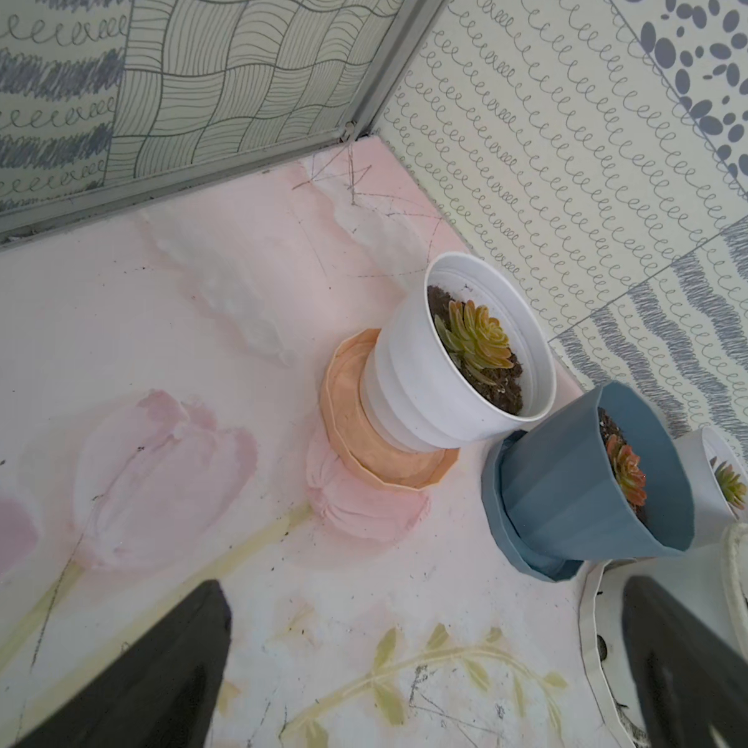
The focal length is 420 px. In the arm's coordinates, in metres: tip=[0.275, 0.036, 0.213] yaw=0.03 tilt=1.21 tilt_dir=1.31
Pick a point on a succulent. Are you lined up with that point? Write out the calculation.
Succulent: at (473, 336)
Where the gripper would land if lowered straight down: (203, 659)
Offset right in the picture ≈ 0.101 m
Offset up in the picture ≈ 0.179 m
Picture right, in the arm's axes = (cos(yaw), sin(yaw)) = (cos(0.03), sin(0.03)) = (1.000, 0.030)
Picture up, in the arm's axes = (-sin(yaw), cos(yaw)) = (-0.030, 1.000)
Move = offset right · picture right + offset up · picture up = 0.101 · (1.000, 0.030) + 0.179 · (-0.030, 1.000) = (0.096, 0.182) m
Goal = tip + move = (0.275, 0.036) + (0.096, 0.182) = (0.371, 0.218) m
Length of the move = √(0.096² + 0.182²) = 0.206 m
Lined up (within 0.02 m)? 0.206 ≥ 0.02, so no
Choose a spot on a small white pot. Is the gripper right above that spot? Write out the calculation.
Small white pot: at (427, 411)
Where the gripper would land if lowered straight down: (203, 659)
Offset right in the picture ≈ 0.082 m
Offset up in the picture ≈ 0.128 m
Picture right, in the arm's axes = (cos(yaw), sin(yaw)) = (cos(0.03), sin(0.03)) = (1.000, 0.030)
Picture up, in the arm's axes = (-sin(yaw), cos(yaw)) = (-0.030, 1.000)
Move = offset right · picture right + offset up · picture up = 0.082 · (1.000, 0.030) + 0.128 · (-0.030, 1.000) = (0.078, 0.130) m
Goal = tip + move = (0.275, 0.036) + (0.078, 0.130) = (0.353, 0.166) m
Length of the move = √(0.078² + 0.130²) = 0.152 m
Lined up (within 0.02 m)? 0.152 ≥ 0.02, so no
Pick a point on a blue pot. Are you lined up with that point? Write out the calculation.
Blue pot: at (568, 510)
Where the gripper would land if lowered straight down: (203, 659)
Offset right in the picture ≈ 0.223 m
Offset up in the picture ≈ 0.094 m
Picture right, in the arm's axes = (cos(yaw), sin(yaw)) = (cos(0.03), sin(0.03)) = (1.000, 0.030)
Picture up, in the arm's axes = (-sin(yaw), cos(yaw)) = (-0.030, 1.000)
Move = offset right · picture right + offset up · picture up = 0.223 · (1.000, 0.030) + 0.094 · (-0.030, 1.000) = (0.220, 0.101) m
Goal = tip + move = (0.275, 0.036) + (0.220, 0.101) = (0.495, 0.137) m
Length of the move = √(0.220² + 0.101²) = 0.242 m
Lined up (within 0.02 m)? 0.242 ≥ 0.02, so no
